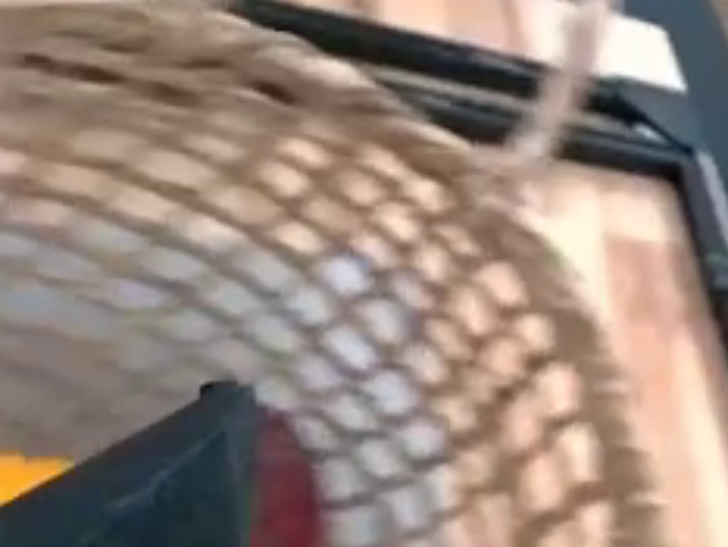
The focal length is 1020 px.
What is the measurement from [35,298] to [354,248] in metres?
0.135

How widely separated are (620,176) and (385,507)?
1.095ft

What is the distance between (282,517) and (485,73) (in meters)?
0.387

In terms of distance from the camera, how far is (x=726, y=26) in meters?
2.524

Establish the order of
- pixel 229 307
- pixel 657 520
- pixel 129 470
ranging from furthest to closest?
pixel 229 307, pixel 657 520, pixel 129 470

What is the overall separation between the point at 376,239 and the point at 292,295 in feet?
0.177

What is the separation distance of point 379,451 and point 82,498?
0.355m

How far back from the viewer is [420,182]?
366mm

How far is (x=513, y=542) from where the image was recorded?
36.8 centimetres

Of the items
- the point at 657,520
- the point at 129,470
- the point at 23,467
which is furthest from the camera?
the point at 23,467

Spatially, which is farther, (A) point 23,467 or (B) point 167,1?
(A) point 23,467

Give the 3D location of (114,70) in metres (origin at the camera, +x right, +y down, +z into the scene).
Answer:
(-0.083, -0.070, 0.361)

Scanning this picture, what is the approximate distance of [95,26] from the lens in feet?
0.993

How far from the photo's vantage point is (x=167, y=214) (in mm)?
423

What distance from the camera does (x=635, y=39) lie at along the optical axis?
0.767 m

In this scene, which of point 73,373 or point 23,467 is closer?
point 23,467

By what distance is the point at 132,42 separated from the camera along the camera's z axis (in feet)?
1.027

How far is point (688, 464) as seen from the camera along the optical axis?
0.529 metres

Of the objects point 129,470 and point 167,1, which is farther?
point 167,1

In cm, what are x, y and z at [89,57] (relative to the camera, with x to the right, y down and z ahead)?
(-8.9, -7.2, 35.1)

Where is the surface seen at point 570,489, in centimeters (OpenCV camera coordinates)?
(7.1, 7.3, 33.8)

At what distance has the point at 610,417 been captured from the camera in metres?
0.308

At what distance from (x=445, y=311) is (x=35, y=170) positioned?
163mm
